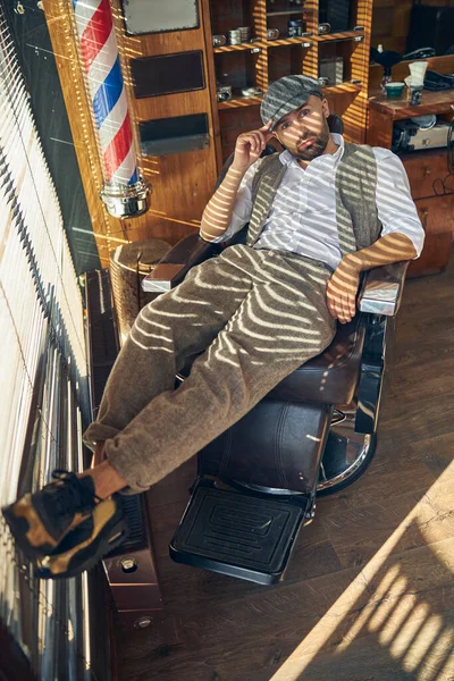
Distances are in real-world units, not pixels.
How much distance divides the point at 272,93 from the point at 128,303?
2.96 ft

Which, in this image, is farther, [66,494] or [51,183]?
[51,183]

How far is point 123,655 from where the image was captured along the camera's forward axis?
4.33ft

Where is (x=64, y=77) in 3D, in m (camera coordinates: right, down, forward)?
(-0.62, -0.99, 2.07)

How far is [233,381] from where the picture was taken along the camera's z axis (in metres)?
1.31

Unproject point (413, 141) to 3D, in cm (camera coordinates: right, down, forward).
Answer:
(82, -87, 240)

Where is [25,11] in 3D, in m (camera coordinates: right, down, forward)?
(-0.74, -1.21, 2.01)

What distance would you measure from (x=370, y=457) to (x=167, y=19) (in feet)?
5.72

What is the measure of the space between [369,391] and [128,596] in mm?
804

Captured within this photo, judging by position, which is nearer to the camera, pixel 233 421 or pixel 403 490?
pixel 233 421

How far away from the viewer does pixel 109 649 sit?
128cm

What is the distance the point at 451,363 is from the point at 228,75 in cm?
158

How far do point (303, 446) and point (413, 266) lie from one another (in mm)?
1535

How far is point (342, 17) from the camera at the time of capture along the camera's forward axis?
7.66 feet

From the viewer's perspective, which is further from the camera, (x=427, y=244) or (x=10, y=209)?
(x=427, y=244)

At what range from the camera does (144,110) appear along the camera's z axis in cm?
217

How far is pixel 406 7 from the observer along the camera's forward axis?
2424mm

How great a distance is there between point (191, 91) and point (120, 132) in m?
0.42

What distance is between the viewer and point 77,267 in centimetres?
256

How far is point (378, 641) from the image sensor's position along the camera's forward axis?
51.0 inches

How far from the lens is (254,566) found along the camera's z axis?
135cm

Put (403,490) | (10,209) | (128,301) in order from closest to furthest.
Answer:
(10,209)
(403,490)
(128,301)

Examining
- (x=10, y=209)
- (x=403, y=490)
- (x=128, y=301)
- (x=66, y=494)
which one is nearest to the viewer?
(x=66, y=494)
